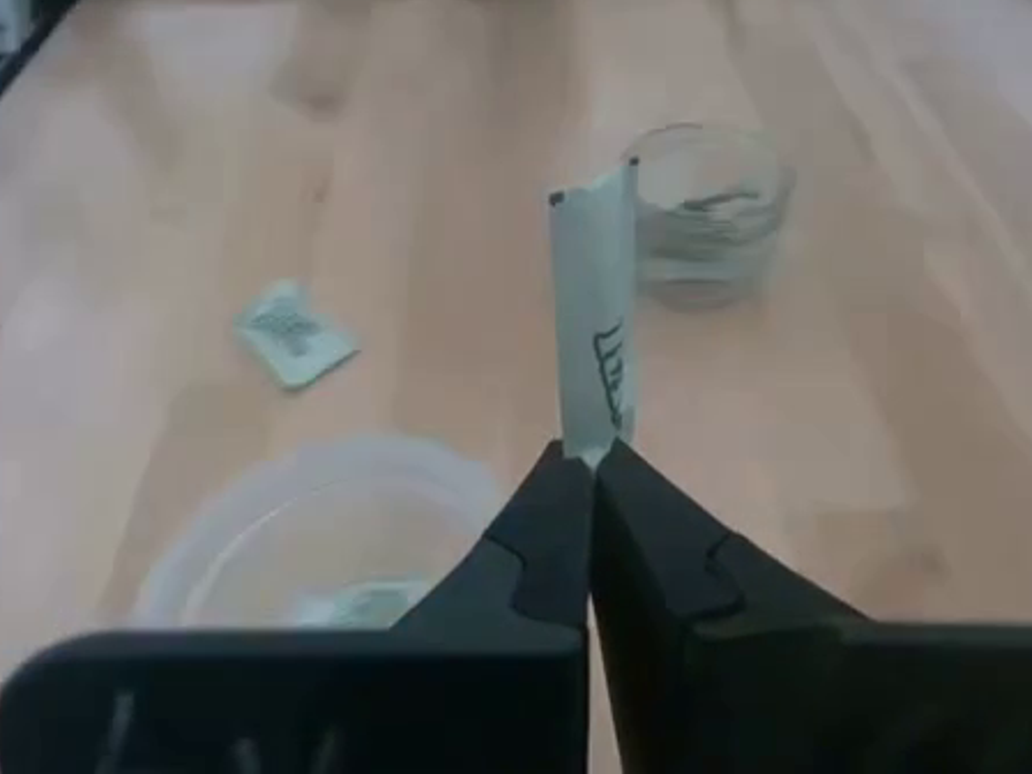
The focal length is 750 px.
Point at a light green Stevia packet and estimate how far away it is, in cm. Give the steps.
Pixel: (296, 339)
Opposite edges: (268, 363), (317, 314)
Size in pixels = sqrt((317 - 268)^2 + (363 - 314)^2) = 69 px
Physical size: about 3.0 cm
Distance from the camera = focal length * physical size / size in pixels = 750 * 3.0 / 69 = 32.6 cm
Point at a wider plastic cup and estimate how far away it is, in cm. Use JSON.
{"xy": [397, 498], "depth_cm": 23.6}
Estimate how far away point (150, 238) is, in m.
0.38
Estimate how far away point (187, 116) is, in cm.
45.3
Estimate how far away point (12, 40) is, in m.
0.52
